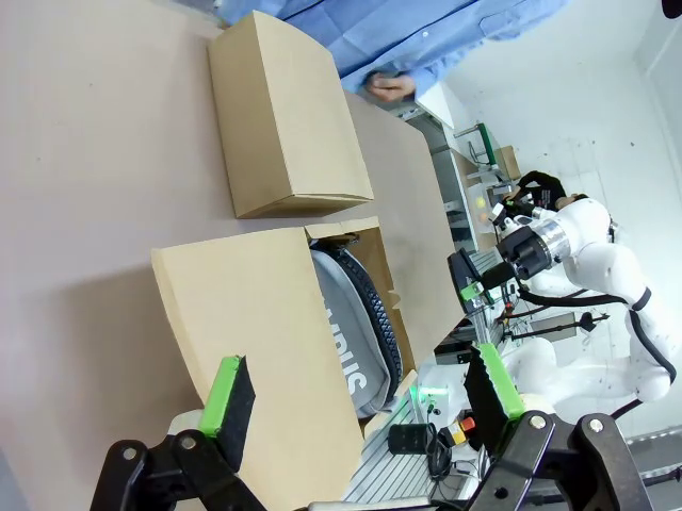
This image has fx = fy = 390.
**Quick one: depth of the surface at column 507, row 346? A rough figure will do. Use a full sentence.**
The camera's distance to the surface at column 507, row 346 comes out to 91 in.

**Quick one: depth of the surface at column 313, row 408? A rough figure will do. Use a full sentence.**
The camera's distance to the surface at column 313, row 408 comes out to 12 in.

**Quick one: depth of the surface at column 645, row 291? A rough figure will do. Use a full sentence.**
The camera's distance to the surface at column 645, row 291 comes out to 21 in.

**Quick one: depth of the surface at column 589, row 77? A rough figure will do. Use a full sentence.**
The camera's distance to the surface at column 589, row 77 comes out to 97 in.

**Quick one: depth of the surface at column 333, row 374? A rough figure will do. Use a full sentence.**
The camera's distance to the surface at column 333, row 374 comes out to 14 in.

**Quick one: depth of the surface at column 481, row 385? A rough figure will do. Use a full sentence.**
The camera's distance to the surface at column 481, row 385 comes out to 5 in.

